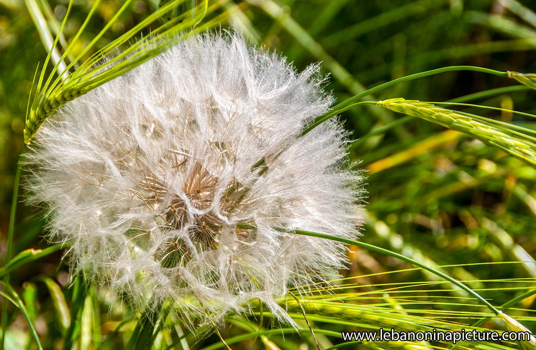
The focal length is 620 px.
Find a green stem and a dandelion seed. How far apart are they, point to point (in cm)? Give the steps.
Green stem: at (396, 256), depth ~ 15.5 cm
Dandelion seed: at (199, 179), depth ~ 17.3 cm
Offset across the image ~ 5.5 cm
Depth offset = 17.3 - 15.5 = 1.8 cm
Straight-line distance = sqrt(offset across the image**2 + depth offset**2) = sqrt(5.5**2 + 1.8**2) = 5.8 cm
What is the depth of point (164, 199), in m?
0.167
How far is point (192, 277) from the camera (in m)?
0.169
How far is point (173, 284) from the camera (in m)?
0.170
